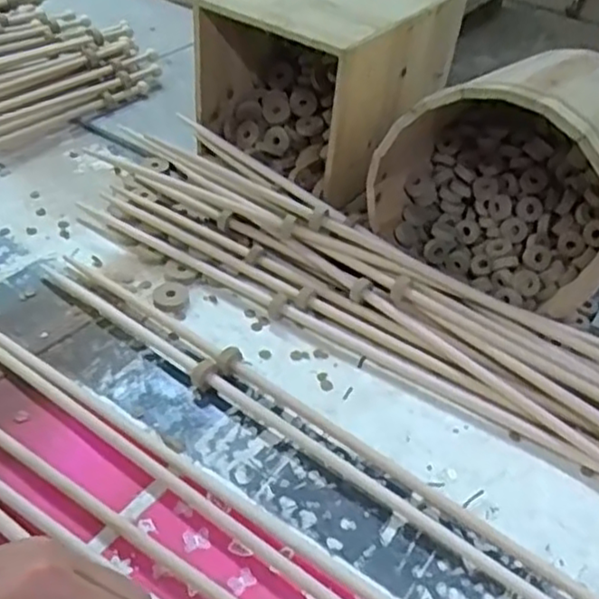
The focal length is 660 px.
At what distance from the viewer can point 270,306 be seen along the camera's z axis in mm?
642

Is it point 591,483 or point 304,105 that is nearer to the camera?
point 591,483

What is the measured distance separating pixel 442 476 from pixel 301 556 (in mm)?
133

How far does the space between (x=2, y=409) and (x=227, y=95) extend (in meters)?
0.458

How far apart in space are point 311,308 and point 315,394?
0.096 meters

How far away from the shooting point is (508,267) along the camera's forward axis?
0.631m

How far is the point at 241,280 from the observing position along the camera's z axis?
2.211 ft

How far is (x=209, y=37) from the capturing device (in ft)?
2.387

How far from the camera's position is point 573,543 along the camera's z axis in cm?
48.6

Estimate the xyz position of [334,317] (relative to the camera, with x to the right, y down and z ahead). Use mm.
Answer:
(33, 17, 630)

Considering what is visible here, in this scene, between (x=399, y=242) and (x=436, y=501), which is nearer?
(x=436, y=501)

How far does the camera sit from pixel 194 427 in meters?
0.546

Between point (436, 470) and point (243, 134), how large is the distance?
0.484 metres

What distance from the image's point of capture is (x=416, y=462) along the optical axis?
532 millimetres

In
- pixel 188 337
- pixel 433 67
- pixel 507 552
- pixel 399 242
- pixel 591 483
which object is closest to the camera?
pixel 507 552

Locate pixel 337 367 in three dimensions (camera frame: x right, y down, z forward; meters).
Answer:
(0.034, 0.063, 0.605)

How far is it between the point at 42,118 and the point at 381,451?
64.0cm

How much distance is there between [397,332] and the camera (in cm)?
62.2

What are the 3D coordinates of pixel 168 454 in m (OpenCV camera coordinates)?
(-0.103, 0.123, 0.519)

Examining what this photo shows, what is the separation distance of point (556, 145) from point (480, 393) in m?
0.273

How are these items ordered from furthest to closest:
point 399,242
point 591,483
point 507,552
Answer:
point 399,242, point 591,483, point 507,552

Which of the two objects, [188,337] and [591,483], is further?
[188,337]

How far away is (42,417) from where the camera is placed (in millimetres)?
543
